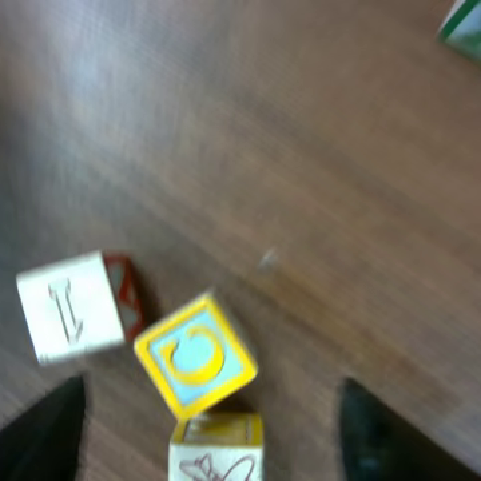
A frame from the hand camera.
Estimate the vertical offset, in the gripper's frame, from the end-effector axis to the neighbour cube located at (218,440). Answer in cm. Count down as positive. 4
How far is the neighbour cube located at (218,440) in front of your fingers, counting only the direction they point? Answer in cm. 3
